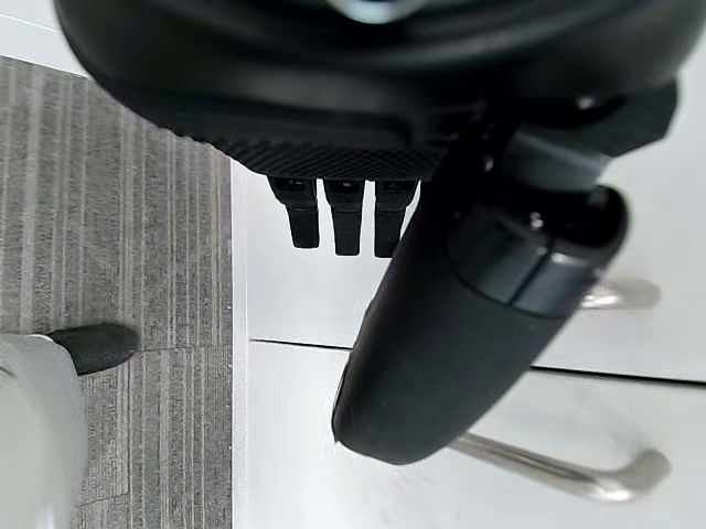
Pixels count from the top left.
The camera's distance to the spot at (23,300) comes out to 0.451 meters.
The straight-line distance between the spot at (393,407) and the spot at (117,377) is 0.601 meters.
From the camera, the spot at (89,254) is more distant than the spot at (560,299) by 0.449 meters.
Given the spot at (59,240) and the spot at (393,407), the farther one from the lens is the spot at (59,240).
